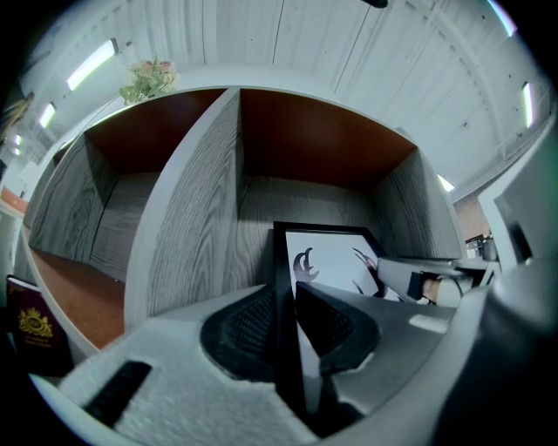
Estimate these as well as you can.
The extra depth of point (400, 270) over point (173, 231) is 52 millimeters.
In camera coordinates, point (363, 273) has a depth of 132 millimeters.
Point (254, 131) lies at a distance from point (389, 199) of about 232 millimeters.
